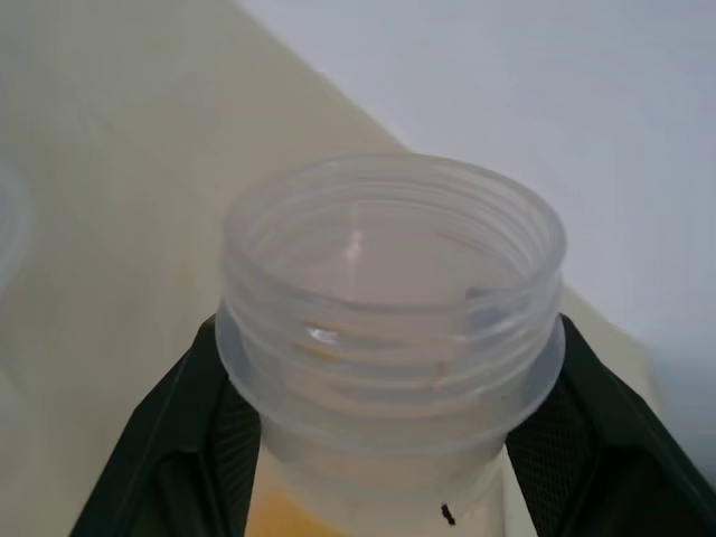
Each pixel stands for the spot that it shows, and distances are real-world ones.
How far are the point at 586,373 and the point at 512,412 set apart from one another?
0.013 metres

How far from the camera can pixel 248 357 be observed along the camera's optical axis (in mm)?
69

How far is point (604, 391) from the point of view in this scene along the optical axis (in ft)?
0.212

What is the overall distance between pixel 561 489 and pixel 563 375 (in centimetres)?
1.7

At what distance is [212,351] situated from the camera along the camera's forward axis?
0.068 m

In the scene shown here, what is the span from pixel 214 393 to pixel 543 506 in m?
0.054

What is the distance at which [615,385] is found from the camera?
6.6 cm

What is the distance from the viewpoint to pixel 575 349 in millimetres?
69

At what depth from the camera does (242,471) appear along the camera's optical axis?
68 millimetres

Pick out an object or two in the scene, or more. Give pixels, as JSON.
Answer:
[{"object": "clear flask", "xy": [393, 324]}]

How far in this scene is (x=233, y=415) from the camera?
64 millimetres

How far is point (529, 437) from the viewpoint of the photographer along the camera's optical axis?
0.072 meters

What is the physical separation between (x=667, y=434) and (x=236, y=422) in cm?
6.2

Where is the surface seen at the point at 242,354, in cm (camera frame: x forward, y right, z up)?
(6.9, -1.7, -1.3)

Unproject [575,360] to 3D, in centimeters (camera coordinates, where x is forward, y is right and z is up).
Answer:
(6.8, 3.4, -1.4)
